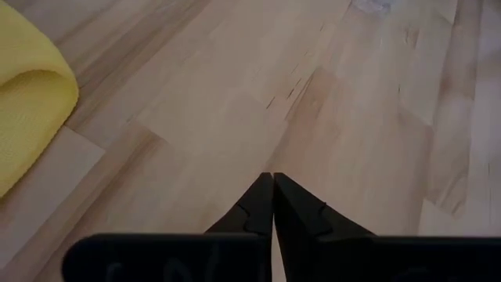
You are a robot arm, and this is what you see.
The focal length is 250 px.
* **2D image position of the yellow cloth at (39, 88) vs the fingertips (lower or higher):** Higher.
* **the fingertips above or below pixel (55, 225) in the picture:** Above.
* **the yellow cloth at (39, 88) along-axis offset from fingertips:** 4.8 cm.
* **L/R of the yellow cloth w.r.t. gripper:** Left.
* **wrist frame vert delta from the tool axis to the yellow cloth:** 3.6 cm up.
